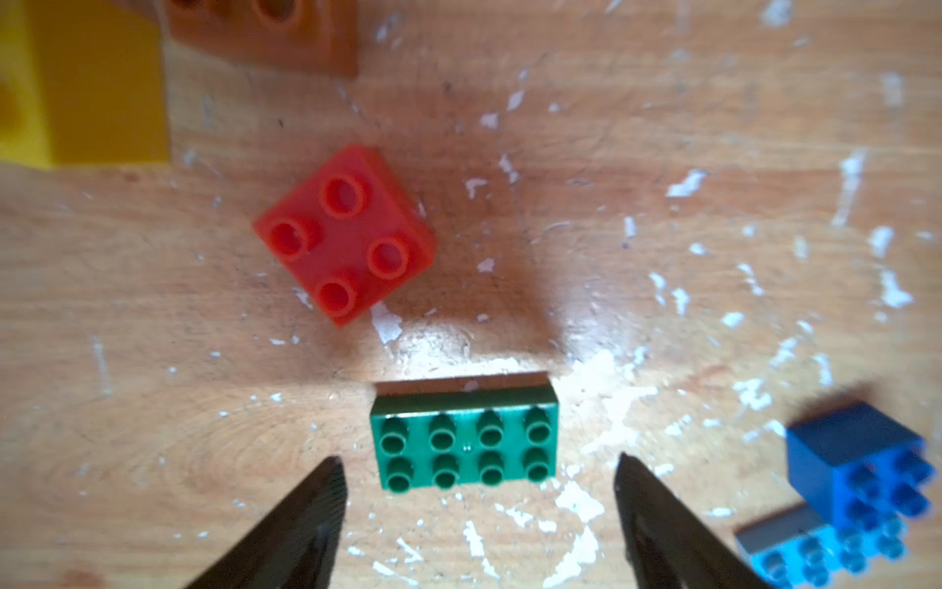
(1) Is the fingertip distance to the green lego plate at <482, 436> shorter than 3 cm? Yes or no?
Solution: Yes.
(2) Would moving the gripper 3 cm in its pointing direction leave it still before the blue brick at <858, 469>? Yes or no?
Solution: No.
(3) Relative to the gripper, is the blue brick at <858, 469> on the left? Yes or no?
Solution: No.
